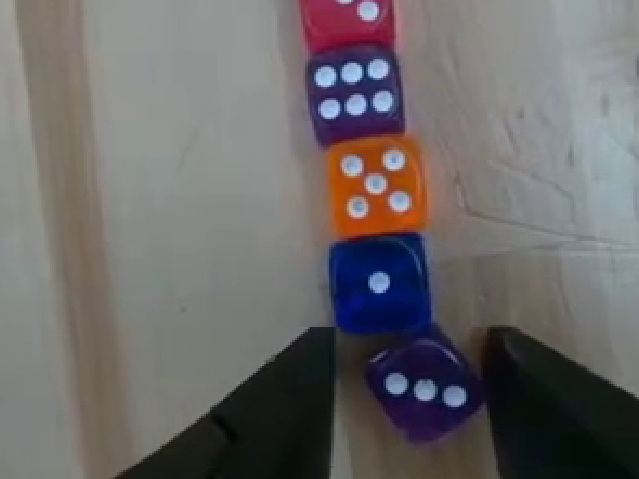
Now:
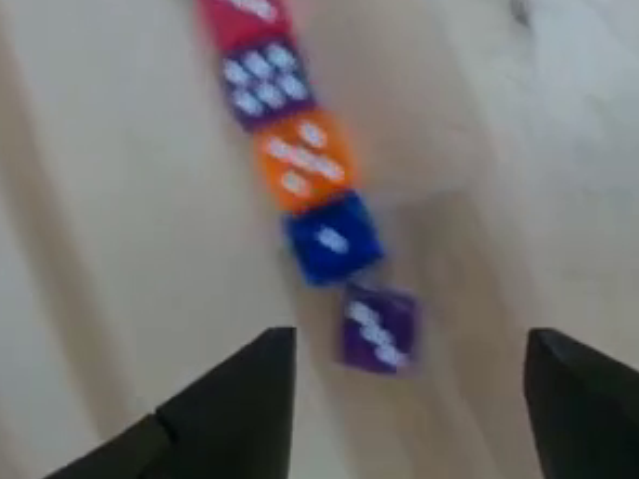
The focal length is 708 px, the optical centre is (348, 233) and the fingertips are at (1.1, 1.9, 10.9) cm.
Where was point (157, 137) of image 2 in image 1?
[218, 139]
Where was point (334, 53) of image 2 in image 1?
[430, 80]
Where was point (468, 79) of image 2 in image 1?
[575, 132]
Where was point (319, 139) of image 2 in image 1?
[398, 167]
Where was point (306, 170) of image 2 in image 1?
[376, 198]
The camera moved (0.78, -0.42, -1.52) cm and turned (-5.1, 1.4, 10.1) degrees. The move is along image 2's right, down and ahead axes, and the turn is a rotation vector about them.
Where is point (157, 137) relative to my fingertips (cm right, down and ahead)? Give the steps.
Same point in image 1: (218, 139)
Lens distortion: small
Corrected for the turn = (218, 139) rotated by (5.1, -1.4, -10.1) degrees = (178, 100)
Shift in y = 100 - 137 = -37 px
Pixels from centre = 100 - 233 = -133 px
Depth = (focal length * move down - pixels from centre * move ahead) / shift = (708 * (-0.42) - (-133) * (-1.52)) / (-37) = (-297.36 - 202.16) / (-37) = -499.52 / (-37) = 13.5 cm
Right of the camera = (x - centre x) * depth / focal length = (157 - 348) * 13.5 / 708 = -3.6 cm
Down from the camera = (y - centre y) * depth / focal length = (137 - 233) * 13.5 / 708 = -1.8 cm
From the fingertips = (right, down, depth) - fingertips = (-3.6, -1.8, 13.5) - (1.1, 1.9, 10.9) = (-4.7, -3.7, 2.6) cm
Would closing now pinch that exact spot? no
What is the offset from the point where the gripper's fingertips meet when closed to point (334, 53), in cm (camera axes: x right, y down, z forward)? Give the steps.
Same point in image 1: (430, 80)
Lens distortion: small
Corrected for the turn = (430, 80) rotated by (5.1, -1.4, -10.1) degrees = (380, 2)
Shift in y = 2 - 53 = -51 px
Pixels from centre = 2 - 233 = -231 px
Depth = (focal length * move down - pixels from centre * move ahead) / shift = (708 * (-0.42) - (-231) * (-1.52)) / (-51) = (-297.36 - 351.12) / (-51) = -648.48 / (-51) = 12.7 cm
Right of the camera = (x - centre x) * depth / focal length = (334 - 348) * 12.7 / 708 = -0.3 cm
Down from the camera = (y - centre y) * depth / focal length = (53 - 233) * 12.7 / 708 = -3.2 cm
From the fingertips = (right, down, depth) - fingertips = (-0.3, -3.2, 12.7) - (1.1, 1.9, 10.9) = (-1.4, -5.1, 1.8) cm
Would closing now pinch that exact spot? no
